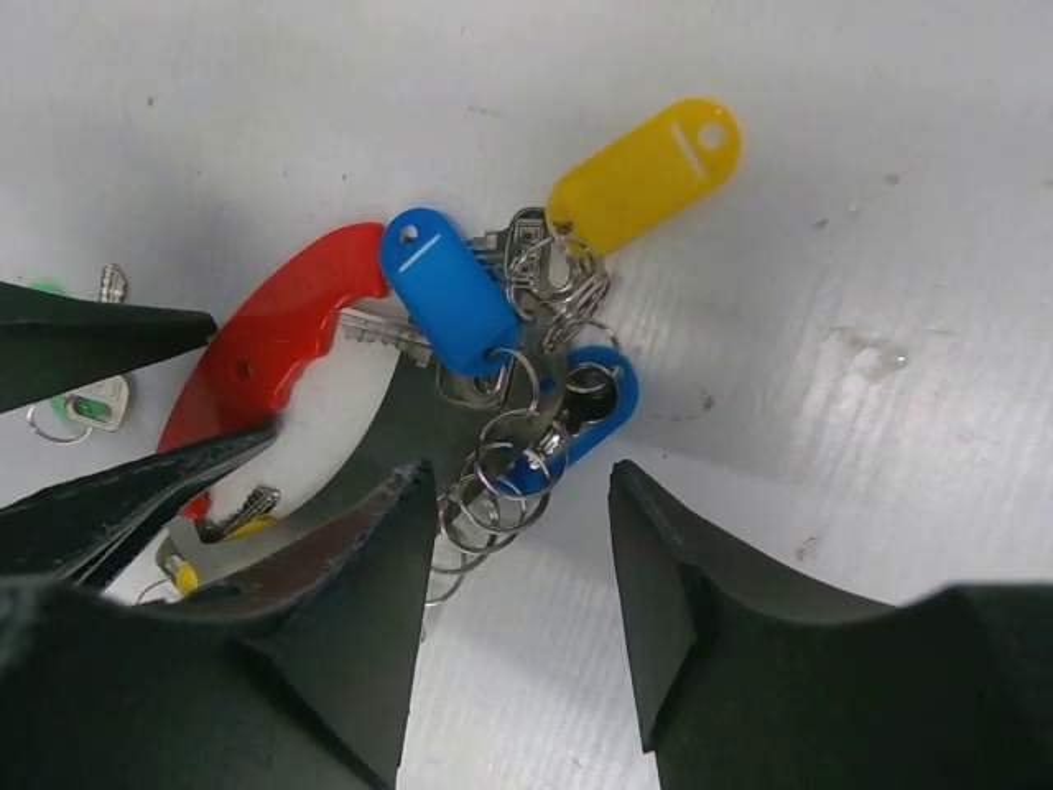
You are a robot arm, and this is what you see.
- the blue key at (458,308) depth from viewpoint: 0.159 m.
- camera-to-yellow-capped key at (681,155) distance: 0.148 m.
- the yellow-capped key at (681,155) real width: 0.021 m.
